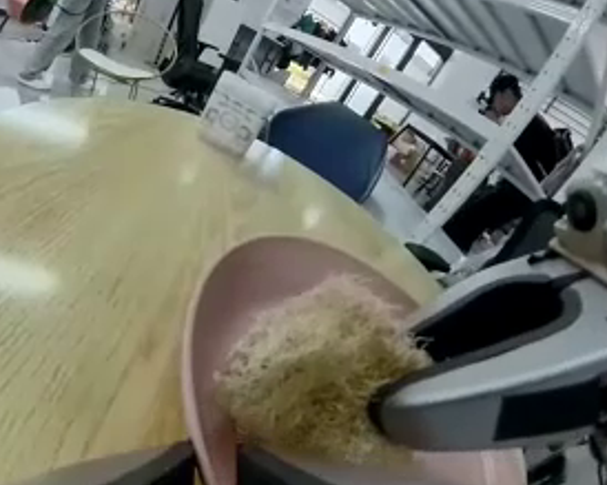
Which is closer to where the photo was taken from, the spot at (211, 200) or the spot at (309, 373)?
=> the spot at (309, 373)
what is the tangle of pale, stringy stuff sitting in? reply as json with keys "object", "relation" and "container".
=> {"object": "pale stringy tangle", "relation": "in", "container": "pink bowl-like container"}
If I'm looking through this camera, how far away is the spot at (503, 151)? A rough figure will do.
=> 37 in
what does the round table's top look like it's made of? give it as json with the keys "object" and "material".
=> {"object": "table top", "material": "wood or wood-look laminate"}
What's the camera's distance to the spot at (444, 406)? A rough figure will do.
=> 4 in
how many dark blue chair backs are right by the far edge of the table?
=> there's one dark blue chair back by the table's far edge.
